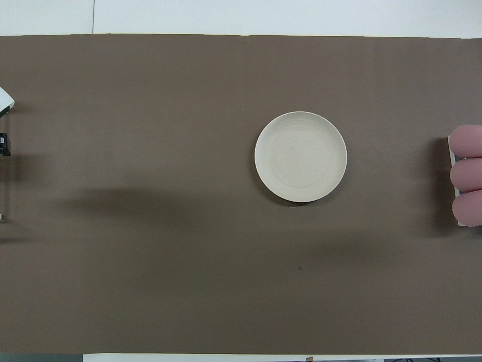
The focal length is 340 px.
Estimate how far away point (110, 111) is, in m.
0.881
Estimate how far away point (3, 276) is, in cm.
82.8
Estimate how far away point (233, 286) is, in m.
0.833
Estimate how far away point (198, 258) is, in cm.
83.9
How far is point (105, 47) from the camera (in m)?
0.891
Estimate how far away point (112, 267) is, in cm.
83.9
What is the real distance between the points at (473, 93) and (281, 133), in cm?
50.5
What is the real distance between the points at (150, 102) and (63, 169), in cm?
27.4
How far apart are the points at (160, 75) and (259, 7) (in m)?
0.321
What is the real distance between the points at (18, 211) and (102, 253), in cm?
23.5
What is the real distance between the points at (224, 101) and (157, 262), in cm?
43.3
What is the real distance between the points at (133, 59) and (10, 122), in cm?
35.3
